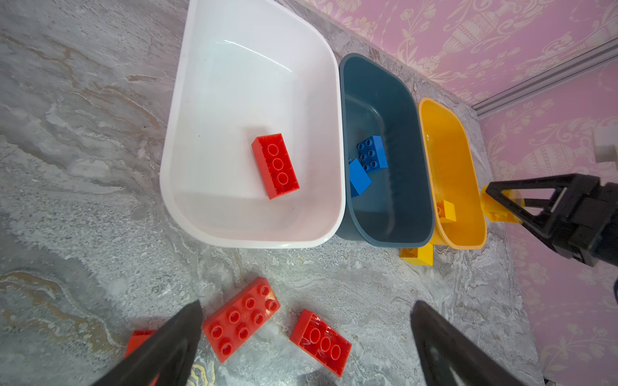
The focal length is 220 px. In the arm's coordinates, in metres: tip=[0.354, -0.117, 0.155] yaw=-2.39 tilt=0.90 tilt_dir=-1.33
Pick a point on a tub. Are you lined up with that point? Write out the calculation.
Tub: pixel (225, 142)
Going straight down, the gripper lands at: (226, 284)
Gap right in the image ≈ -0.015 m
Gap up in the image ≈ 0.138 m
Image right, in the arm's axes = (cos(yaw), sin(yaw)) = (cos(-2.39), sin(-2.39)) = (-0.731, -0.683)
Image up, in the arm's axes = (-sin(yaw), cos(yaw)) = (0.683, -0.731)
Move = gap right × image right + gap up × image up = -0.015 × (-0.731, -0.683) + 0.138 × (0.683, -0.731) = (0.105, -0.091) m
Goal = tip + move = (0.354, -0.117) + (0.105, -0.091) = (0.459, -0.208) m
Distance to move = √(0.105² + (-0.091)²) = 0.139 m
Lined up (within 0.02 m)? 0.139 ≥ 0.02, so no
